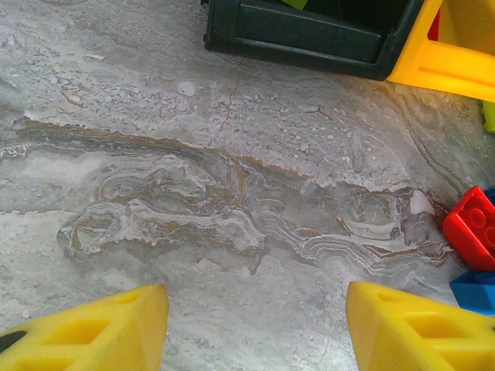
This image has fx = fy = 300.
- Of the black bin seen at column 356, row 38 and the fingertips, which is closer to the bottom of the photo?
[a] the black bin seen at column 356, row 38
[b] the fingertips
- b
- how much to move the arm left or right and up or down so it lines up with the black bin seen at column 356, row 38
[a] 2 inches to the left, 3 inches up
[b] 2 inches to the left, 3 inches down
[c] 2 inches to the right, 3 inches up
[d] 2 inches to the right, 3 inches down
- c
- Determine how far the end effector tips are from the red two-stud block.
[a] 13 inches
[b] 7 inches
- b
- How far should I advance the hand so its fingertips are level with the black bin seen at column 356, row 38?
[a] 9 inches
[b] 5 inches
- b
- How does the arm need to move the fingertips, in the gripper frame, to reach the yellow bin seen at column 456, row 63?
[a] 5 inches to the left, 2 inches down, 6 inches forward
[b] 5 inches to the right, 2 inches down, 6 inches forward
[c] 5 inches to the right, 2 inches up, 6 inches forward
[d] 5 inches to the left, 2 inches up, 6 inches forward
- c
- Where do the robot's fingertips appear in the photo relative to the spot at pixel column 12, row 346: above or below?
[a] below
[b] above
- b
